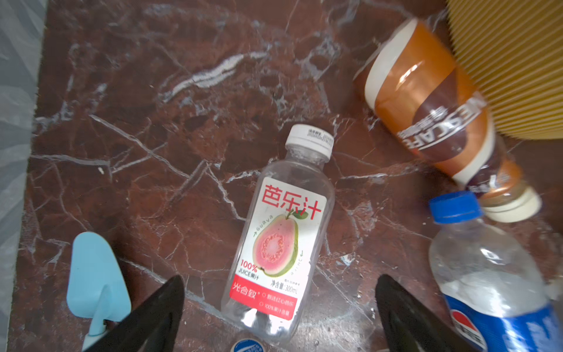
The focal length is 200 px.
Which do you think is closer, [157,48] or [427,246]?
[427,246]

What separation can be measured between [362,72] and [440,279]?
0.172 m

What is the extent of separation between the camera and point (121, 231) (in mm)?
216

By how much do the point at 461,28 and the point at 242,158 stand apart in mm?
233

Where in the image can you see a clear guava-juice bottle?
[283, 237]

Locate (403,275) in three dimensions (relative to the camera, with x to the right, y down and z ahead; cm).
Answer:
(11.4, 8.7, 18.3)

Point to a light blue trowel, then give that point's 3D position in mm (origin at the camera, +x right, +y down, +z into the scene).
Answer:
(97, 283), at (-190, 104, 204)

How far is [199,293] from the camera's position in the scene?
0.203 metres

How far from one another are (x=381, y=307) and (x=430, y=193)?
13.9 cm

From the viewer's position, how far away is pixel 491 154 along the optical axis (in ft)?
0.464

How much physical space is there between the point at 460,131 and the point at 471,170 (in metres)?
0.034

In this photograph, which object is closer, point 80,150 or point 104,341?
point 104,341

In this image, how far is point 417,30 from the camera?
0.131 metres

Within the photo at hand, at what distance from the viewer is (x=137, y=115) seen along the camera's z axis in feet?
0.732

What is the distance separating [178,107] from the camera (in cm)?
21.8

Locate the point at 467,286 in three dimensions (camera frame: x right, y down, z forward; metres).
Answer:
(0.132, 0.073, 0.139)

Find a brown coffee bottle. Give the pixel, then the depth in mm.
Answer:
(432, 113), 138 mm

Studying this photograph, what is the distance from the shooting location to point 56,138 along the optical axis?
23.3 cm

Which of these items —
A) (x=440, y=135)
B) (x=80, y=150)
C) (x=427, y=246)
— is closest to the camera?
(x=440, y=135)

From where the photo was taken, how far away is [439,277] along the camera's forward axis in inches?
6.56

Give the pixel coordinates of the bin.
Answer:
(517,60)
